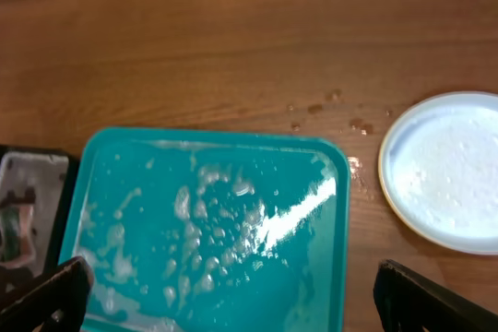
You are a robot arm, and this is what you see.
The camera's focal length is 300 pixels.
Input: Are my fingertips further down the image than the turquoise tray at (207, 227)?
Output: Yes.
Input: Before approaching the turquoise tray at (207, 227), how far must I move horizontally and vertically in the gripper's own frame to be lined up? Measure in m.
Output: 0.034 metres to the left; 0.185 metres down.
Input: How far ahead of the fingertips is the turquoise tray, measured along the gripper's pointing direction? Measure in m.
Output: 0.277 metres.
